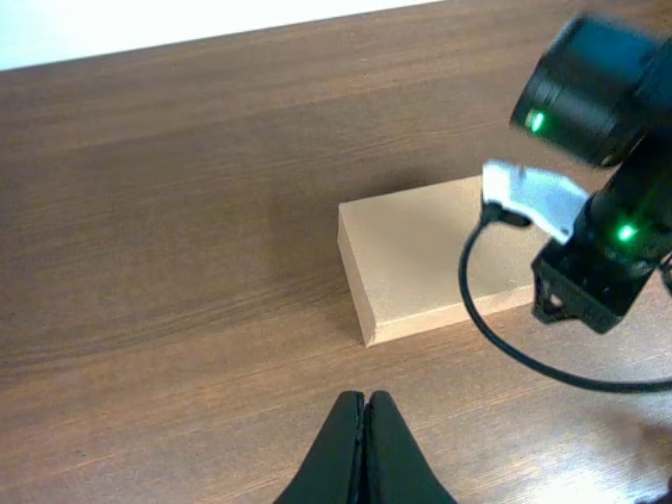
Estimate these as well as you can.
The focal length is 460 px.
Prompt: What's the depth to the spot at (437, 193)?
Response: Roughly 46.9 centimeters.

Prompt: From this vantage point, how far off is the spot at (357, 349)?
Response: Roughly 51.2 centimeters.

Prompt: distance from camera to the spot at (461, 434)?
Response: Roughly 48.1 centimeters.

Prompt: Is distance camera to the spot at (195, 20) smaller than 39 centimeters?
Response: No.

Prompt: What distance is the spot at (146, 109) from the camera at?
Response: Roughly 62.1 centimeters.

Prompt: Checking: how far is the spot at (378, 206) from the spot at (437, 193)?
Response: Roughly 6.4 centimeters.

